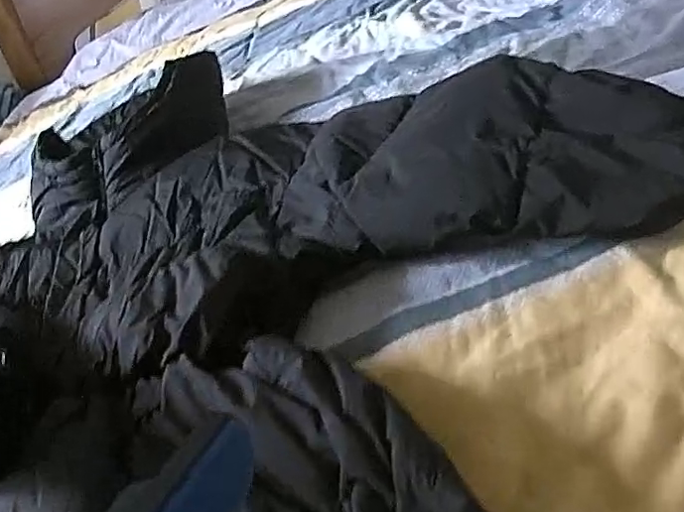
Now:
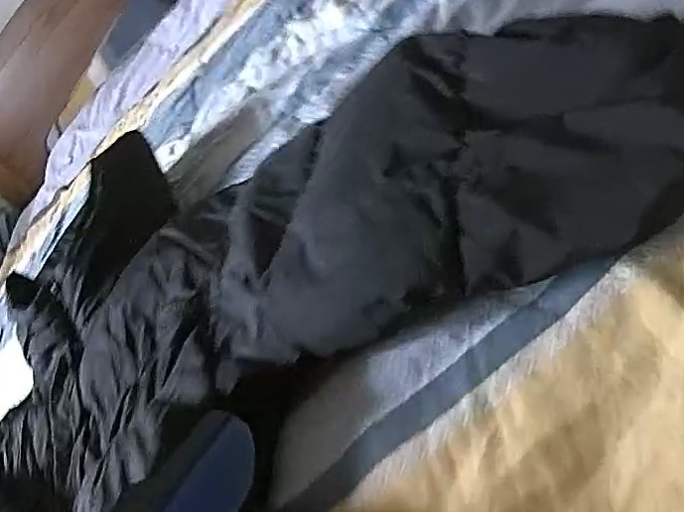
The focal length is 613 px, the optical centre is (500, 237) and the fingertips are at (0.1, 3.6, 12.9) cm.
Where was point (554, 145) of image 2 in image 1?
[603, 153]
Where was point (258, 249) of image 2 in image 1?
[342, 164]
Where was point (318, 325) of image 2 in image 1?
[391, 224]
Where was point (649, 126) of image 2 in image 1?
[668, 159]
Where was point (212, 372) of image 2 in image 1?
[275, 242]
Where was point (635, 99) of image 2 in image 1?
[663, 140]
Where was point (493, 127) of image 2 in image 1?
[561, 131]
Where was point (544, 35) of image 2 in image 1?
[610, 83]
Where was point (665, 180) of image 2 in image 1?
[669, 193]
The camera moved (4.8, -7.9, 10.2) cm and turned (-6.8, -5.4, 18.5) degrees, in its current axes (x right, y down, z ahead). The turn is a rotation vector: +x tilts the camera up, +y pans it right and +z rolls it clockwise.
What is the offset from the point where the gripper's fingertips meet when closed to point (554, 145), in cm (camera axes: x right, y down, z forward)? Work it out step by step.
In image 1: (603, 153)
Lens distortion: small
Without the rotation = (603, 153) rotated by (6.8, 5.4, -18.5) degrees = (620, 37)
Disparity in y = 37 − 145 = -108 px
Pixels from centre = 37 − 237 = -200 px
Depth = (focal length × move down − pixels from centre × move ahead) / disparity = (613 × (-7.9) − (-200) × 10.2) / (-108) = (-4842.7 − (-2040)) / (-108) = -2802.7 / (-108) = 26.0 cm
Right of the camera = (x − centre x) × depth / focal length = (554 − 500) × 26.0 / 613 = 2.3 cm
Down from the camera = (y − centre y) × depth / focal length = (145 − 237) × 26.0 / 613 = -3.9 cm
Offset = (right, down, depth) − fingertips = (2.3, -3.9, 26.0) − (0.1, 3.6, 12.9) = (2.2, -7.5, 13.1) cm
Between the fingers? no
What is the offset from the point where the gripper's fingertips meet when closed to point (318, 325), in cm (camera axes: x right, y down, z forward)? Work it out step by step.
In image 1: (391, 224)
Lens distortion: small
Without the rotation = (391, 224) rotated by (6.8, 5.4, -18.5) degrees = (438, 179)
Disparity in y = 179 − 325 = -146 px
Pixels from centre = 179 − 237 = -58 px
Depth = (focal length × move down − pixels from centre × move ahead) / disparity = (613 × (-7.9) − (-58) × 10.2) / (-146) = (-4842.7 − (-591.6)) / (-146) = -4251.1 / (-146) = 29.1 cm
Right of the camera ≈ -9.0 cm
Down from the camera ≈ 4.4 cm
Offset = (right, down, depth) − fingertips = (-9.0, 4.4, 29.1) − (0.1, 3.6, 12.9) = (-9.1, 0.8, 16.2) cm
Between the fingers? no
